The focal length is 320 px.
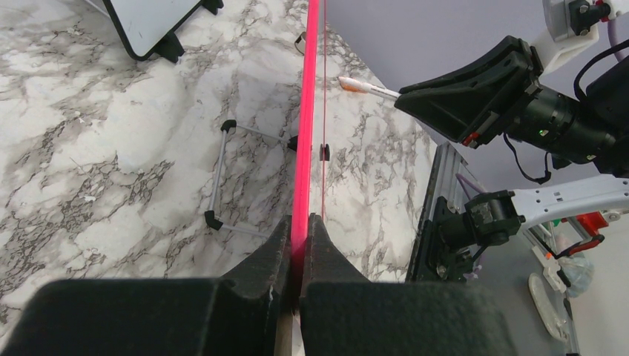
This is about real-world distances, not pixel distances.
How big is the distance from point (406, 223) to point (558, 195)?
24.6 cm

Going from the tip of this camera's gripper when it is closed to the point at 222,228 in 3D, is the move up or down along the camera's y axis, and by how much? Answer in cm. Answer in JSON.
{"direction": "down", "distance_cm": 3.5}

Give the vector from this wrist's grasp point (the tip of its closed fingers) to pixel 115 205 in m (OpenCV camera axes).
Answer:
(-0.191, 0.005, 0.162)

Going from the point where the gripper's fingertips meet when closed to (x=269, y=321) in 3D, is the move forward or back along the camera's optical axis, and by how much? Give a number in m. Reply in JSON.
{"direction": "back", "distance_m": 0.100}

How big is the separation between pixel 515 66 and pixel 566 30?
0.043 m

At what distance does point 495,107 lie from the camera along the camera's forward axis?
1.029ft

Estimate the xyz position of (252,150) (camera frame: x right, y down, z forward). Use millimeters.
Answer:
(-91, -44, 447)

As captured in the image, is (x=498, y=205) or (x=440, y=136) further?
(x=440, y=136)

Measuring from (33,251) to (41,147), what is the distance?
98mm

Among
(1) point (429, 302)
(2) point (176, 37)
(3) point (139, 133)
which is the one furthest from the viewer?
(2) point (176, 37)

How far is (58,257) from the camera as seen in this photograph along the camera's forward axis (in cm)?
26.8

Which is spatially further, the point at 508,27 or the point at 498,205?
the point at 508,27

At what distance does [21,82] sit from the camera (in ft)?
1.009

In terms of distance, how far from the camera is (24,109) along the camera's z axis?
299 mm

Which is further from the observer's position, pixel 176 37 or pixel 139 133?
pixel 176 37

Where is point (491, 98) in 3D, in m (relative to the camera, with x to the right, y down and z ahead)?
(0.168, -0.081, 0.309)

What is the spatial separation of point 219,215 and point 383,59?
0.603 metres

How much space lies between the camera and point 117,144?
1.108ft

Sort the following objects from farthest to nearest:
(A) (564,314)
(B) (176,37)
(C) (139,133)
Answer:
(A) (564,314), (B) (176,37), (C) (139,133)

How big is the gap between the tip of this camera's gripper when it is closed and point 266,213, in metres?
0.273

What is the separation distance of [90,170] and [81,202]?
0.034m

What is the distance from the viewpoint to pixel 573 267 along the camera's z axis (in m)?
0.905

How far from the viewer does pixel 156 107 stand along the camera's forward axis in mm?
384

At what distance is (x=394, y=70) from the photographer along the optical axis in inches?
31.31

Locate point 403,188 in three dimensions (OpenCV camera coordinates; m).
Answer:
(0.172, 0.013, 0.643)

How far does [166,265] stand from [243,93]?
0.907 feet

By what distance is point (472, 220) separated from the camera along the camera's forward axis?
1.871ft
